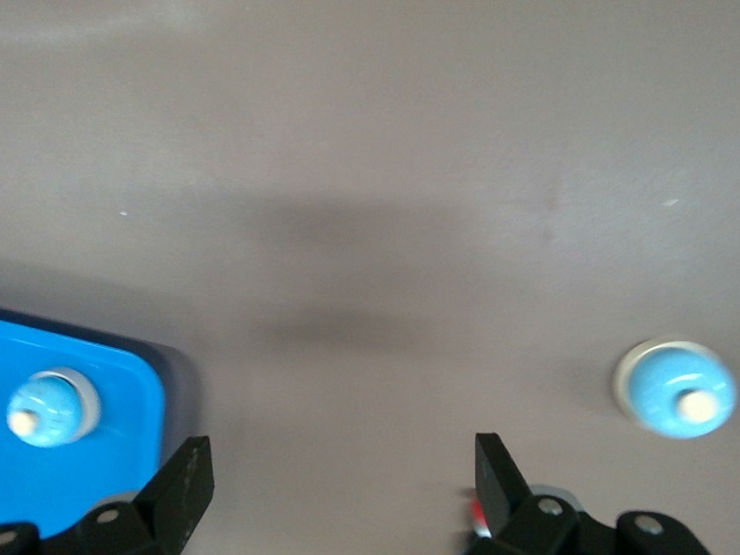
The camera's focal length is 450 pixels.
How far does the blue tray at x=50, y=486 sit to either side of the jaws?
0.28 m left
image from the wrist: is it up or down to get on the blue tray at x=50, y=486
down
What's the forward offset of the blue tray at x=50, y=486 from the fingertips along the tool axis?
0.23 m
